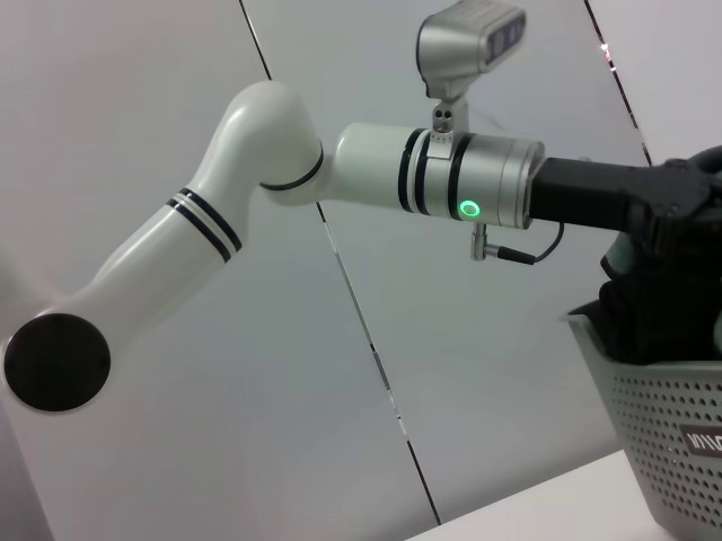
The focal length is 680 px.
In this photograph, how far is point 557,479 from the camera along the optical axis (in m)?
0.76

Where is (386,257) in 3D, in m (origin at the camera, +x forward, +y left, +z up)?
(0.777, -0.020, 0.017)

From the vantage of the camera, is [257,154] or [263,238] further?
[263,238]

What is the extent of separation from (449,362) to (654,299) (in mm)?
343

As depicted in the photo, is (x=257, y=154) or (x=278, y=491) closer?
(x=257, y=154)

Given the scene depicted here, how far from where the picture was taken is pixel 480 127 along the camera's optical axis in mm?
794

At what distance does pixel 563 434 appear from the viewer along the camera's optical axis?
0.79m

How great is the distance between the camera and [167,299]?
45.4 cm

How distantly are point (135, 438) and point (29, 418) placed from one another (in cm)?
11.1

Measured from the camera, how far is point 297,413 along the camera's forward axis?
0.76 meters

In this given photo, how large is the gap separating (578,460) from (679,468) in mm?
307

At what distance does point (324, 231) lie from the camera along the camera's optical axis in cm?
77.0

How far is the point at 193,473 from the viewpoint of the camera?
0.74 m

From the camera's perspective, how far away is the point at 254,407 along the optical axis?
0.76 metres

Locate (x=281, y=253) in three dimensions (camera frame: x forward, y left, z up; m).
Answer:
(0.764, 0.098, 0.021)

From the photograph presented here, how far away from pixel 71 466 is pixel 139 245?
1.321 feet

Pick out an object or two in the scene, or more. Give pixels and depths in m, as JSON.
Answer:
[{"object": "storage box", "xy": [665, 416], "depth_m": 0.485}]
